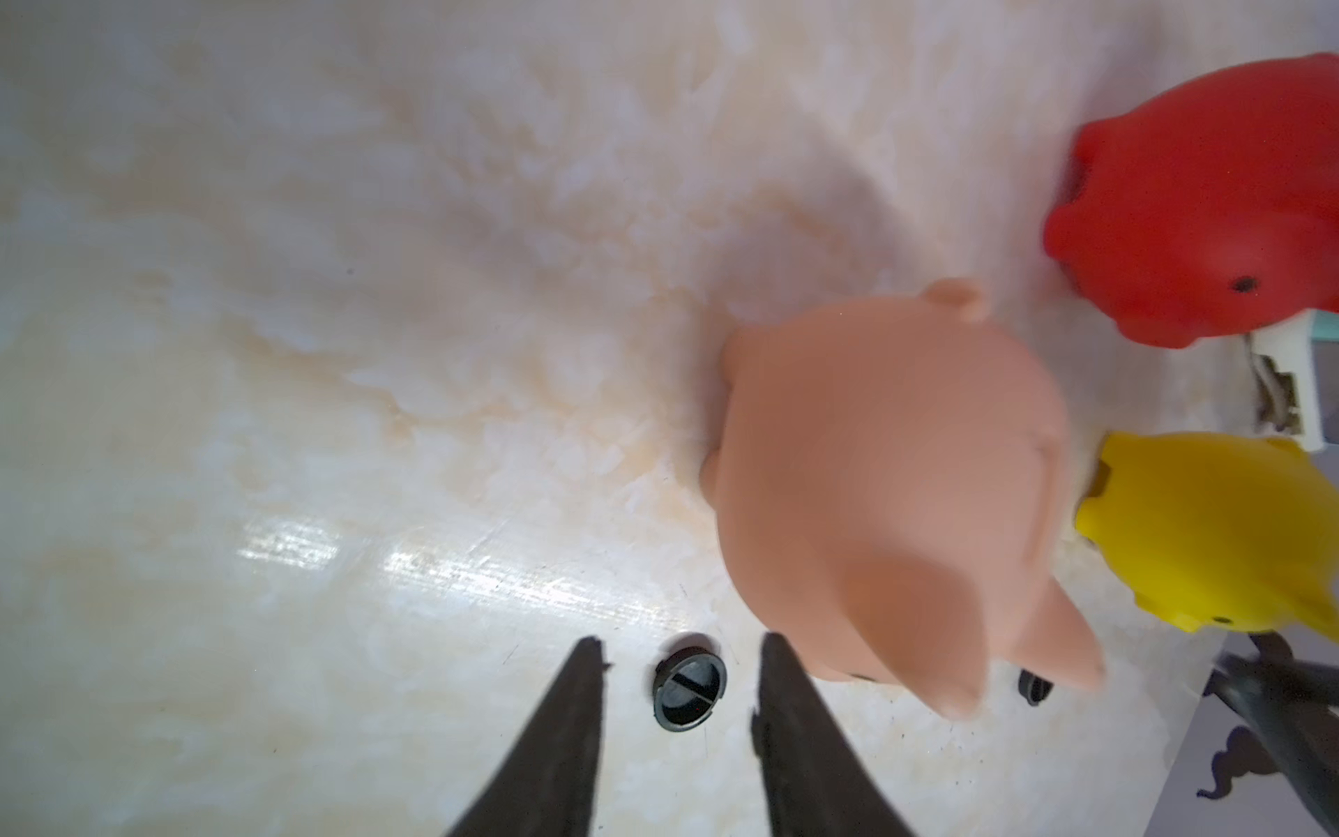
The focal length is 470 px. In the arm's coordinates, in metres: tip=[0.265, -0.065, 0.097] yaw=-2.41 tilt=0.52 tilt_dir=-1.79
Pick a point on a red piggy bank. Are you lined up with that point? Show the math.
Red piggy bank: pixel (1192, 234)
Where the gripper would land: (575, 508)
Gap right in the image ≈ 0.255 m
Gap up in the image ≈ 0.097 m
Image right, in the arm's axes = (cos(yaw), sin(yaw)) = (cos(-2.41), sin(-2.41)) = (-0.744, -0.668)
Image up, in the arm's axes = (-sin(yaw), cos(yaw)) = (0.668, -0.744)
Move = gap right × image right + gap up × image up = 0.255 × (-0.744, -0.668) + 0.097 × (0.668, -0.744) = (-0.125, -0.243) m
Goal = tip + move = (0.265, -0.065) + (-0.125, -0.243) = (0.140, -0.308) m
Distance to move = √((-0.125)² + (-0.243)²) = 0.273 m
Lined up (within 0.02 m)? 0.273 ≥ 0.02, so no
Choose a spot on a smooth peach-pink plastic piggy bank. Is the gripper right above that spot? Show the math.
Smooth peach-pink plastic piggy bank: pixel (886, 478)
Where the gripper would land: (575, 508)
Gap right in the image ≈ 0.055 m
Gap up in the image ≈ 0.030 m
Image right, in the arm's axes = (cos(yaw), sin(yaw)) = (cos(-2.41), sin(-2.41)) = (-0.744, -0.668)
Image up, in the arm's axes = (-sin(yaw), cos(yaw)) = (0.668, -0.744)
Move = gap right × image right + gap up × image up = 0.055 × (-0.744, -0.668) + 0.030 × (0.668, -0.744) = (-0.021, -0.059) m
Goal = tip + move = (0.265, -0.065) + (-0.021, -0.059) = (0.244, -0.124) m
Distance to move = √((-0.021)² + (-0.059)²) = 0.063 m
Lined up (within 0.02 m)? 0.063 ≥ 0.02, so no
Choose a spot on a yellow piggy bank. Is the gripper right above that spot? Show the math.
Yellow piggy bank: pixel (1206, 513)
Where the gripper would land: (575, 508)
Gap right in the image ≈ 0.354 m
Gap up in the image ≈ -0.044 m
Image right, in the arm's axes = (cos(yaw), sin(yaw)) = (cos(-2.41), sin(-2.41)) = (-0.744, -0.668)
Image up, in the arm's axes = (-sin(yaw), cos(yaw)) = (0.668, -0.744)
Move = gap right × image right + gap up × image up = 0.354 × (-0.744, -0.668) + (-0.044) × (0.668, -0.744) = (-0.293, -0.204) m
Goal = tip + move = (0.265, -0.065) + (-0.293, -0.204) = (-0.028, -0.269) m
Distance to move = √((-0.293)² + (-0.204)²) = 0.357 m
Lined up (within 0.02 m)? 0.357 ≥ 0.02, so no
